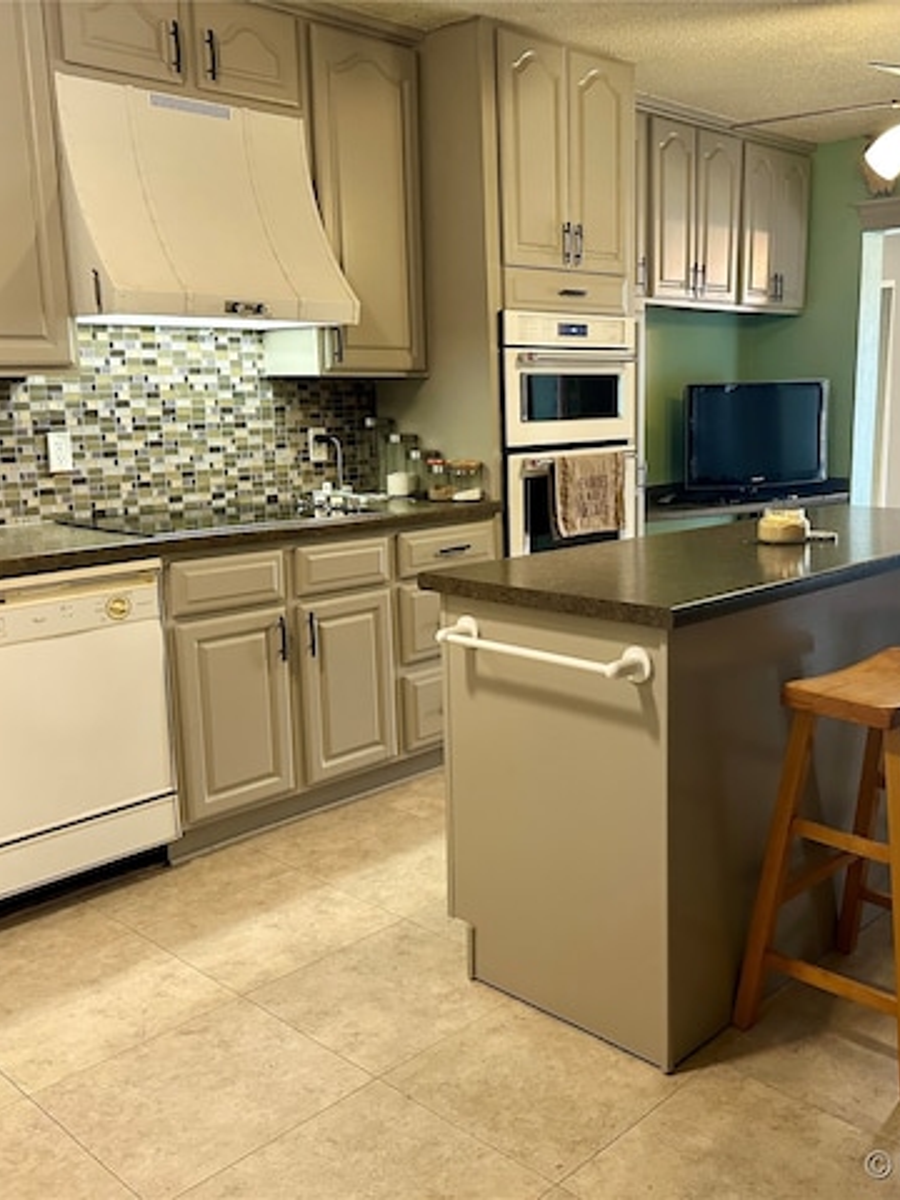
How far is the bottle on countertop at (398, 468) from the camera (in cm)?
417.6
